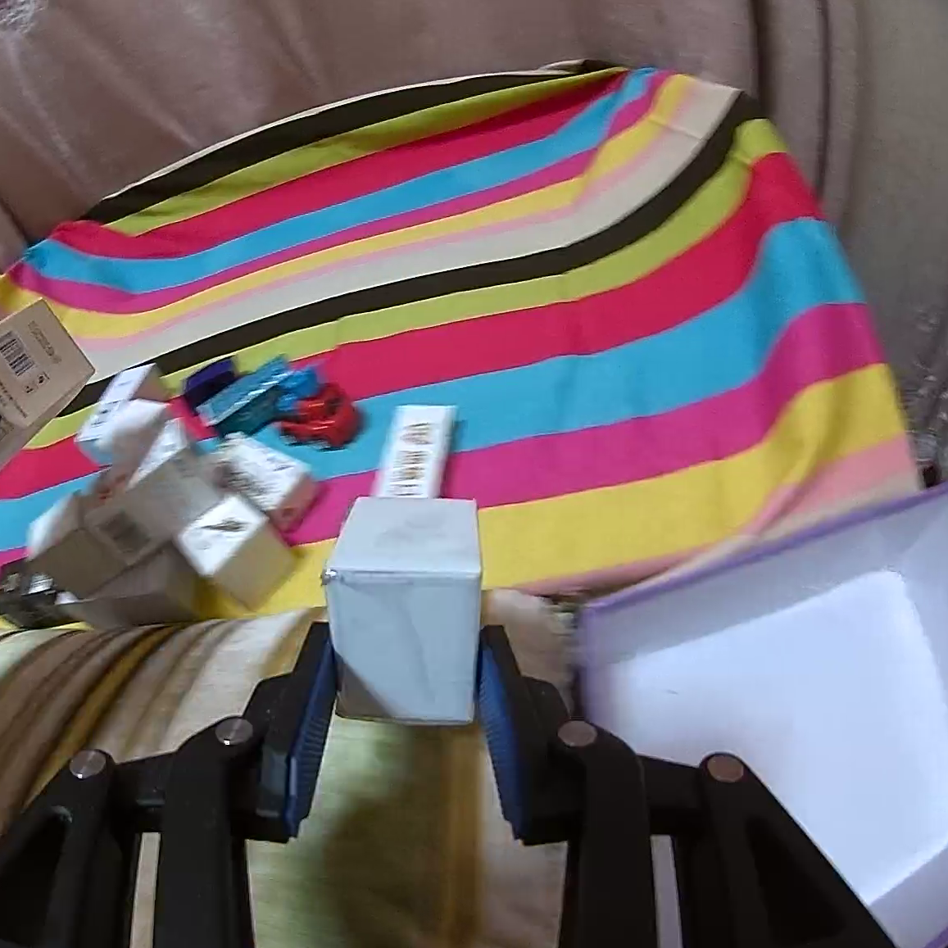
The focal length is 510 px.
Operator: right or left: where does the rainbow-striped cloth @ (x=607, y=266) have to go to get to the plain white box @ (x=402, y=577)?
1: left
2: right
Robot: 1
Operator: To bring the plain white box @ (x=402, y=577) over to the rainbow-striped cloth @ (x=607, y=266), does the robot need to move it down or up in the image?
1: down
2: up
Robot: 2
Operator: If someone dragged the rainbow-striped cloth @ (x=607, y=266) to the plain white box @ (x=402, y=577), would that drag bring the object closer to the camera or farther from it?
1: farther
2: closer
Robot: 2
Operator: Does the plain white box @ (x=402, y=577) come in wider than 1 cm?
1: Yes
2: No
Robot: 1
